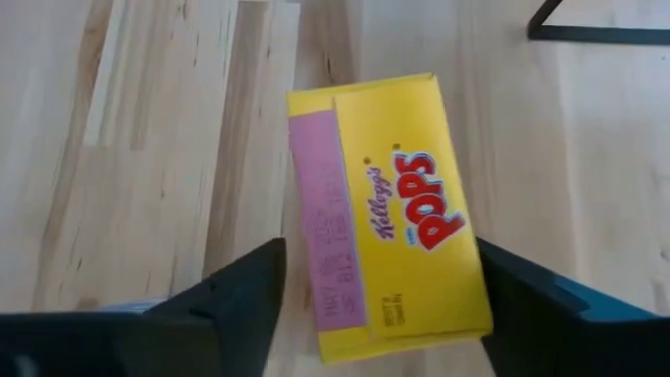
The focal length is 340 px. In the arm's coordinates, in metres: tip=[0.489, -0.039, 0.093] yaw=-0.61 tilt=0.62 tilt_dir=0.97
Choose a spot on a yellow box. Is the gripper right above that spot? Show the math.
Yellow box: pixel (388, 246)
Spot straight below the gripper: (373, 246)
Error right in the image ≈ 0.002 m
Error up in the image ≈ -0.002 m
Image right, in the arm's axes = (cos(yaw), sin(yaw)) = (cos(-0.61), sin(-0.61)) = (0.820, -0.573)
Image up, in the arm's axes = (-sin(yaw), cos(yaw)) = (0.573, 0.820)
Move = error right × image right + error up × image up = 0.002 × (0.820, -0.573) + (-0.002) × (0.573, 0.820) = (0.000, -0.003) m
New position = tip + move = (0.489, -0.039) + (0.000, -0.003) = (0.489, -0.042) m
Distance to move = √(0.000² + (-0.003)²) = 0.003 m
Lined up (within 0.02 m)? 0.003 < 0.02, so yes
